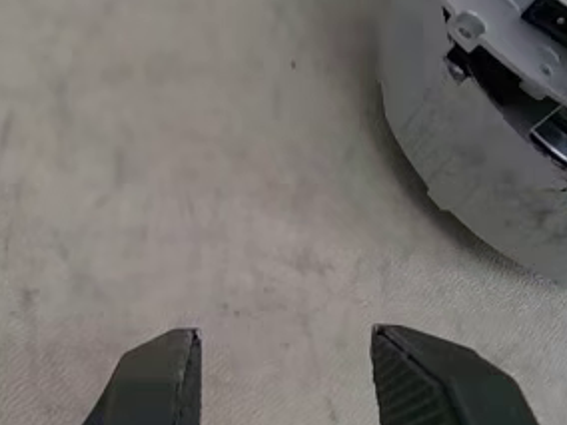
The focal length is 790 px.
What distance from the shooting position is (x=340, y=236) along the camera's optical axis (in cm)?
16.2

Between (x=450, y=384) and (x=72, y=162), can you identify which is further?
(x=72, y=162)

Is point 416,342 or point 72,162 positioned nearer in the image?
point 416,342

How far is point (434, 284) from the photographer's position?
16.8 cm

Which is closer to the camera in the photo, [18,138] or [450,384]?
[450,384]

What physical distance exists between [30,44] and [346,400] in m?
0.091

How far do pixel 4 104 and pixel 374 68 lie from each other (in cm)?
9.1

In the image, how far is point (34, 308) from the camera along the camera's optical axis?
0.124 meters

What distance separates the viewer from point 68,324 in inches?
4.93

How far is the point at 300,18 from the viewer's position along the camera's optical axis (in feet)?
0.631

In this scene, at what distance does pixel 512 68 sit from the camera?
0.152 meters

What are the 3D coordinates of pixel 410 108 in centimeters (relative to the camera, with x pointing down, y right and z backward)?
(-2.2, 2.6, -17.4)

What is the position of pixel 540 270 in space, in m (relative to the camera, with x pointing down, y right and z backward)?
(0.013, 0.054, -0.173)

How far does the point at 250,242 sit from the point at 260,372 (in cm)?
2.7

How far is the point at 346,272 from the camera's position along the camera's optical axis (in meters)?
0.158

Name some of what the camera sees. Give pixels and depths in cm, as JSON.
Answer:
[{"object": "motor housing", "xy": [500, 168], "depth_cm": 16.0}]

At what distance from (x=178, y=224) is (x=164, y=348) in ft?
0.154

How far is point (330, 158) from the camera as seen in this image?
0.567 feet
